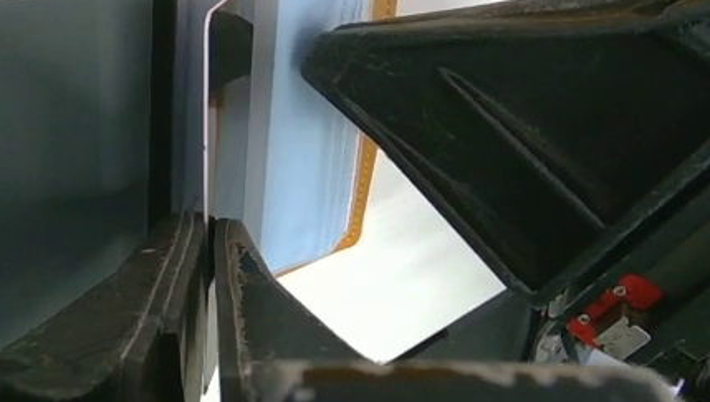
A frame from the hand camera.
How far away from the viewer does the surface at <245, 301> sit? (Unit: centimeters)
It's about 9.5 centimeters away.

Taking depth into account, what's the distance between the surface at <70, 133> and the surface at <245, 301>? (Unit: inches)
Straight line: 2.7 inches.

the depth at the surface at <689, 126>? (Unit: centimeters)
Its depth is about 15.1 centimeters.

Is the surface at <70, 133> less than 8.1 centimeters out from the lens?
No

